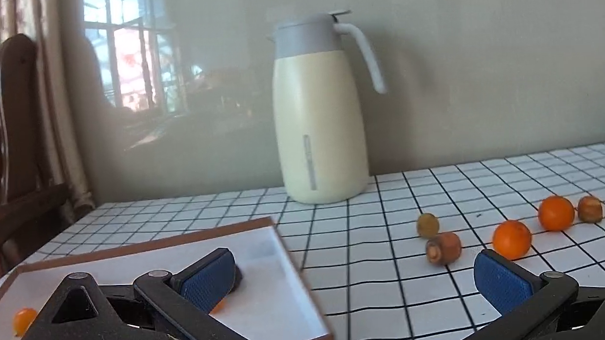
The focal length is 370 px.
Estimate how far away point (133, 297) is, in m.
0.080
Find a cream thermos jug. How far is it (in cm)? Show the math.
Location: (319, 115)
Edge pixels: (325, 12), (334, 202)
Size in pixels = sqrt((334 - 325)**2 + (202 - 12)**2) = 190 px
Actual size ~ 28.1 cm
Depth = focal length * actual size / size in pixels = 370 * 28.1 / 190 = 54.7 cm
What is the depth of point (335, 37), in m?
0.512
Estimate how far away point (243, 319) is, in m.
0.289
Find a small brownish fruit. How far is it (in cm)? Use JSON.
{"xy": [427, 225], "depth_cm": 39.5}
